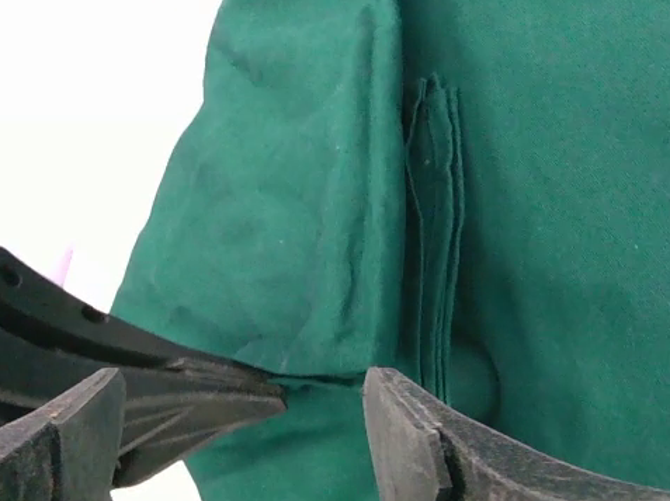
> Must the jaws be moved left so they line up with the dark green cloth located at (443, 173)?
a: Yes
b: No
b: No
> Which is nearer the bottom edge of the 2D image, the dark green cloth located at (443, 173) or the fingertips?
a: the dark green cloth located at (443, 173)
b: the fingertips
b: the fingertips
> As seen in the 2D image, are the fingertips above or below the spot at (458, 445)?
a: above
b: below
a: above
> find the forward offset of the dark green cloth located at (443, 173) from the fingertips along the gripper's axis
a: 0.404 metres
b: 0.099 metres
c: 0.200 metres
b: 0.099 metres
